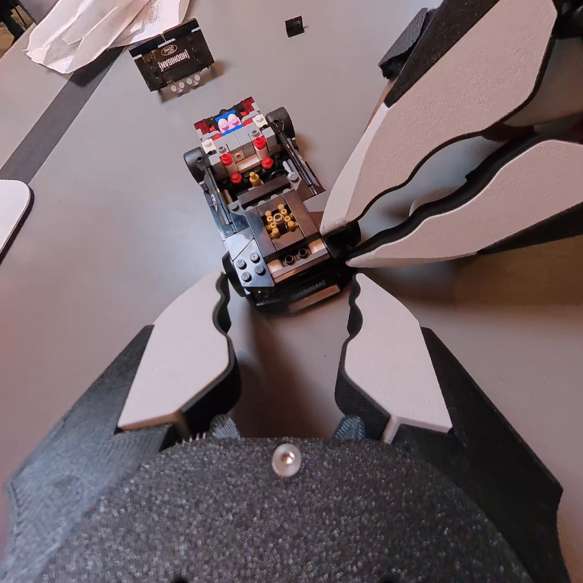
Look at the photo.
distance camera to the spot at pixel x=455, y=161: 16.3 centimeters
